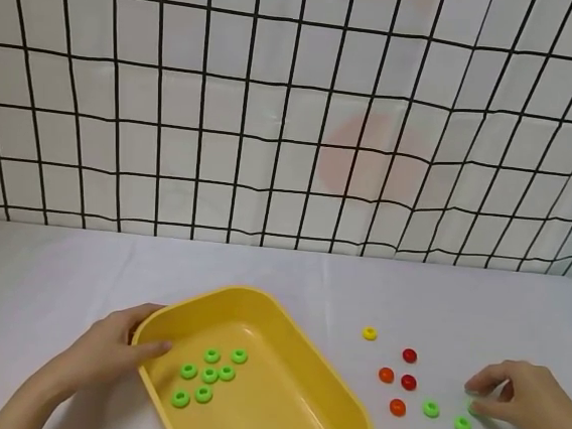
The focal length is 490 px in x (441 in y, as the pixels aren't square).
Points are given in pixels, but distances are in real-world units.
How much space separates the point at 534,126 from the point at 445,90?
14.0cm

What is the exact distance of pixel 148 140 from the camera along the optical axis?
62.4cm

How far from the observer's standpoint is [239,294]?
0.571m

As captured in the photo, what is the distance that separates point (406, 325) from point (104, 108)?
0.487 metres

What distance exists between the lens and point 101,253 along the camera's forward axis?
67.3 cm

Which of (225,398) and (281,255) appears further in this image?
(281,255)

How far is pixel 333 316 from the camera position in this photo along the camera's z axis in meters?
0.650

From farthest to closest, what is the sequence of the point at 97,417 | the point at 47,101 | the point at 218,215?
the point at 218,215 > the point at 47,101 > the point at 97,417

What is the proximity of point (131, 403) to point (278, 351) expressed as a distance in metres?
0.157

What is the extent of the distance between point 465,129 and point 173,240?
1.438 feet

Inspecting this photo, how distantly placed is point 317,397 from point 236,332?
11.6cm

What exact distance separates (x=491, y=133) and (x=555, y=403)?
339mm

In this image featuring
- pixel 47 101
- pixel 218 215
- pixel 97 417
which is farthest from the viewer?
pixel 218 215

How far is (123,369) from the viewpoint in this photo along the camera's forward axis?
47.1cm

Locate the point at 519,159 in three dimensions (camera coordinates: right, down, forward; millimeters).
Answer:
(313, -82, 638)

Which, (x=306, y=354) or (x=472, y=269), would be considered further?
(x=472, y=269)

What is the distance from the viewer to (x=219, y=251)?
72.1 centimetres

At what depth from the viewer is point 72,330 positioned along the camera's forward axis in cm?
61.0

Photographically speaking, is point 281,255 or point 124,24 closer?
point 124,24

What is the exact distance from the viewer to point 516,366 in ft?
1.720

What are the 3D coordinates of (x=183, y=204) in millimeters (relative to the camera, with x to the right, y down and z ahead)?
(-143, -17, 692)

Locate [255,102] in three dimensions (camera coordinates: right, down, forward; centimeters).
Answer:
(-3.8, -15.4, 58.9)

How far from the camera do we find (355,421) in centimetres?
47.9
